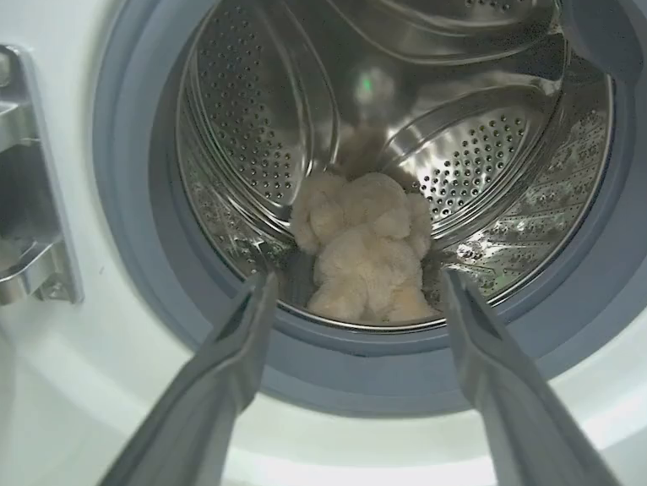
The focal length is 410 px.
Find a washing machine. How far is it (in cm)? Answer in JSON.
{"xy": [640, 119], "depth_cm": 23.4}
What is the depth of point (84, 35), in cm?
17.6
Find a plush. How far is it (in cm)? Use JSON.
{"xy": [359, 223], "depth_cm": 52.1}
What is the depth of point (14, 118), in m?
0.184
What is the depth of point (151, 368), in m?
0.283
